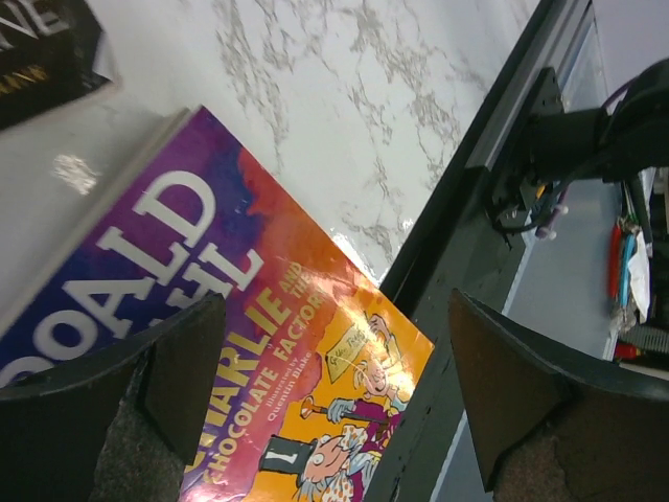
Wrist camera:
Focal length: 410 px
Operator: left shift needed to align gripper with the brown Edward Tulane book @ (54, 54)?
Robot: Yes.
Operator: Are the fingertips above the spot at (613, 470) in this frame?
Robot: Yes.
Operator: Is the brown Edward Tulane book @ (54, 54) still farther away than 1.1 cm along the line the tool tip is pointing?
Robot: Yes.
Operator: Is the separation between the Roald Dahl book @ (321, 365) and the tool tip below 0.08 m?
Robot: Yes.
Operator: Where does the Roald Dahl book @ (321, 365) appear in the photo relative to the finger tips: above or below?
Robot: Below.
